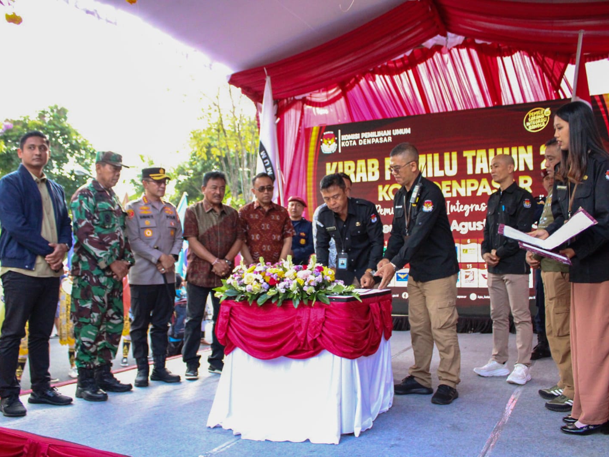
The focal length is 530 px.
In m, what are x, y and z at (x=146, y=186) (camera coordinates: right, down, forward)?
(-1.43, -0.38, 4.76)

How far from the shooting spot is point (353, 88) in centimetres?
749

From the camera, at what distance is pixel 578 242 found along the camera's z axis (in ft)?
9.03

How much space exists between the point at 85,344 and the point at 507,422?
10.1ft

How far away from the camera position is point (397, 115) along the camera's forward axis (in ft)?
24.2

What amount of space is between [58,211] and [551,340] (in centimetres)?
374

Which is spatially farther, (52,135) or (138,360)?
(52,135)

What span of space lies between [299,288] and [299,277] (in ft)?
0.22

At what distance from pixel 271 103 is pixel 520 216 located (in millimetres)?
3832

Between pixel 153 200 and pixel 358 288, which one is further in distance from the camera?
pixel 153 200

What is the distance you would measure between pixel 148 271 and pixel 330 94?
406 centimetres

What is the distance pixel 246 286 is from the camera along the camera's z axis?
10.7 feet

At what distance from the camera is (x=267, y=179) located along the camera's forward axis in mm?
5118

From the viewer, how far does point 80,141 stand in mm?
18001

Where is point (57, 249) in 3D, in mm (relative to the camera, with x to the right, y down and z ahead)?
(-1794, 149, 3830)

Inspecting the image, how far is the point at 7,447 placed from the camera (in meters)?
2.27

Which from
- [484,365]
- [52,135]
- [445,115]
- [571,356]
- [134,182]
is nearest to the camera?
[571,356]

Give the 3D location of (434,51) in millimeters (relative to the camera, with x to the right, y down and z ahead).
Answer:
(1632, -2221, 6586)

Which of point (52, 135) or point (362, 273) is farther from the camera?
point (52, 135)

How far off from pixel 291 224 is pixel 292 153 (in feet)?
8.50

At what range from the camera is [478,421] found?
3242mm

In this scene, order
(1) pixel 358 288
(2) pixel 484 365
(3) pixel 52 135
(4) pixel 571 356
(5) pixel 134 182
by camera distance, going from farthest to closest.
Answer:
(5) pixel 134 182
(3) pixel 52 135
(2) pixel 484 365
(1) pixel 358 288
(4) pixel 571 356

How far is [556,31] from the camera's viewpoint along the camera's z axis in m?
5.17
